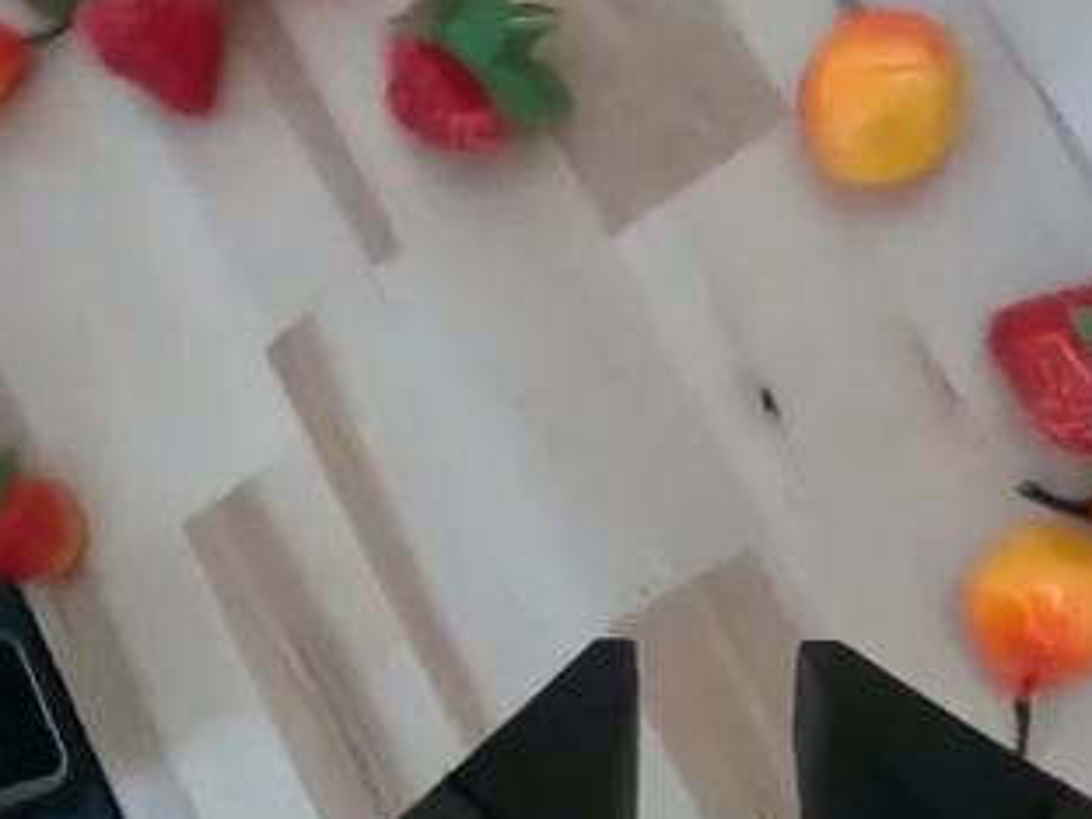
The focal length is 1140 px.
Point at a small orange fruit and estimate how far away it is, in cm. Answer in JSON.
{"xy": [1055, 586], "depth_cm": 19.8}
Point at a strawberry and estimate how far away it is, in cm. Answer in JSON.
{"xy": [474, 89], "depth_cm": 23.5}
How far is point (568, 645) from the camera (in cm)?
25.4
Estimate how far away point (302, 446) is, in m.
0.276
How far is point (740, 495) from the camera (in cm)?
24.2
